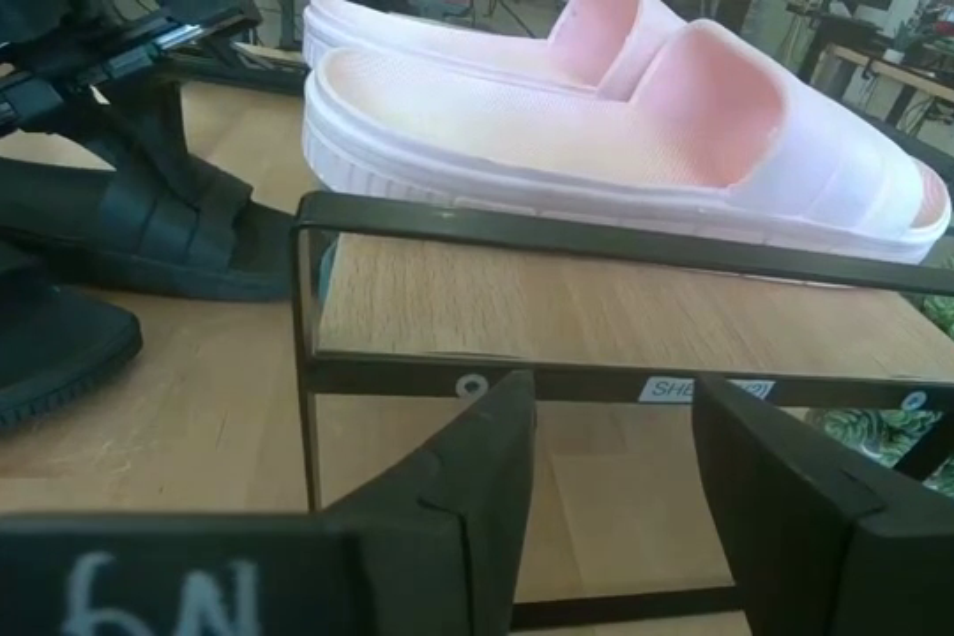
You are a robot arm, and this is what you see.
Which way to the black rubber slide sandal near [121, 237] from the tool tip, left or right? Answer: left
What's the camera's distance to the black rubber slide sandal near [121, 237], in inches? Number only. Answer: 12.3
